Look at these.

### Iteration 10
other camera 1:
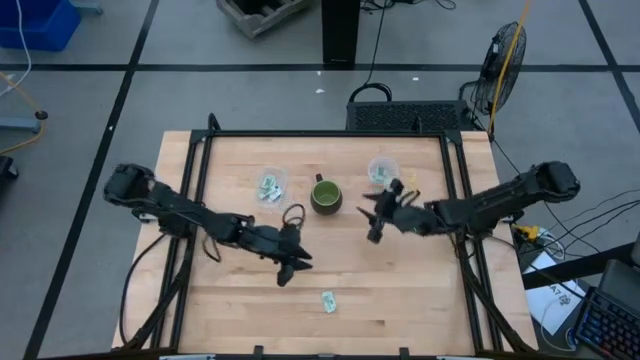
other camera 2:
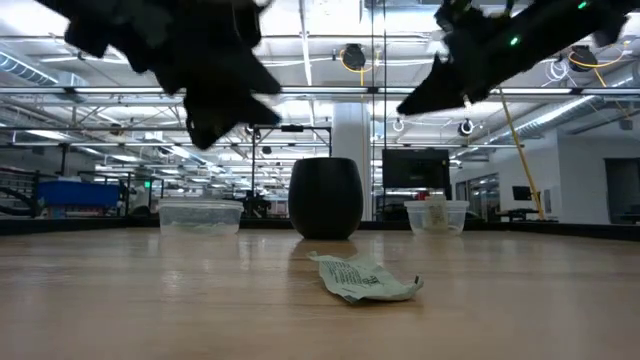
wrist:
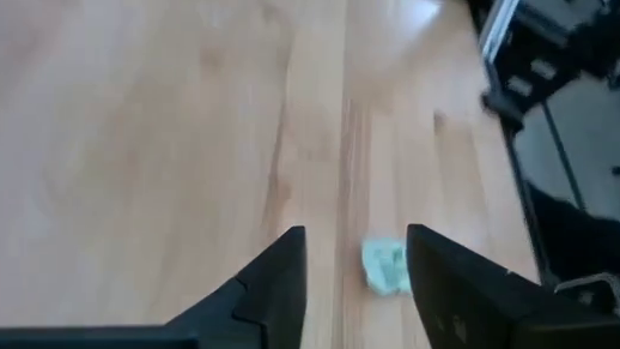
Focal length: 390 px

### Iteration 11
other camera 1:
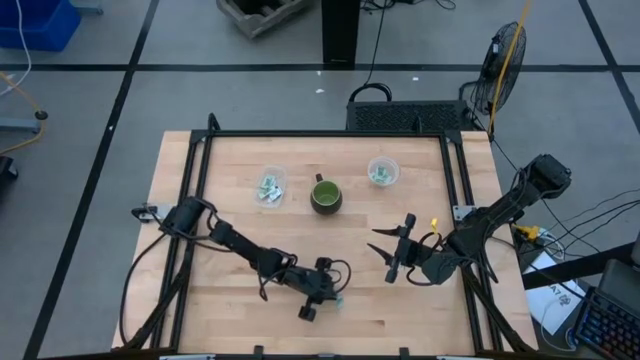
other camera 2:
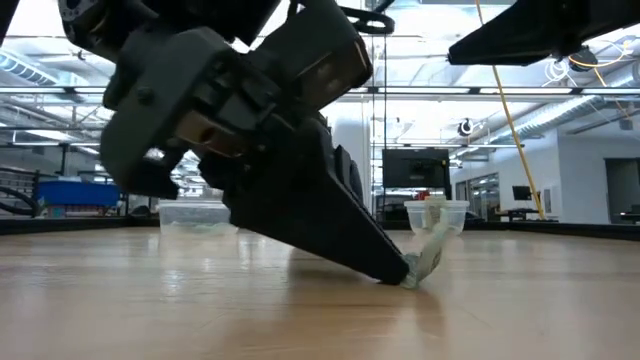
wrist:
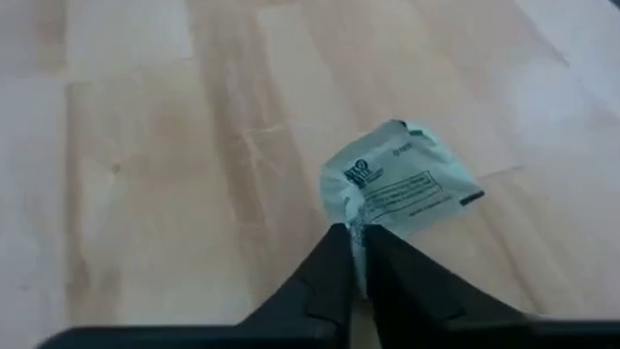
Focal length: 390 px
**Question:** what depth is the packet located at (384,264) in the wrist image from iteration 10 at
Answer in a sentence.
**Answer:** It's about 23.8 cm away.

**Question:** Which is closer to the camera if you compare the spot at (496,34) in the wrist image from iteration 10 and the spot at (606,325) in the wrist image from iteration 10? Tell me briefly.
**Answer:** the spot at (606,325) in the wrist image from iteration 10

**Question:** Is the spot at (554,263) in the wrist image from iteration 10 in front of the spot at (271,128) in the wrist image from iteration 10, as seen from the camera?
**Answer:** No.

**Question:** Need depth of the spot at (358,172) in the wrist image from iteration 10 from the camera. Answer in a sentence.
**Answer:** That's 27.3 cm.

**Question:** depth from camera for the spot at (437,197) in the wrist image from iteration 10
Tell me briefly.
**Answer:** Looks like 29.5 cm.

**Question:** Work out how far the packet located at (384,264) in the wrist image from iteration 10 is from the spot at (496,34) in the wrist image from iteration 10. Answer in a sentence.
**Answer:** My estimate is 36.6 cm.

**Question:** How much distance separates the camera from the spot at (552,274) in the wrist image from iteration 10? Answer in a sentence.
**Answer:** That's 30.9 cm.

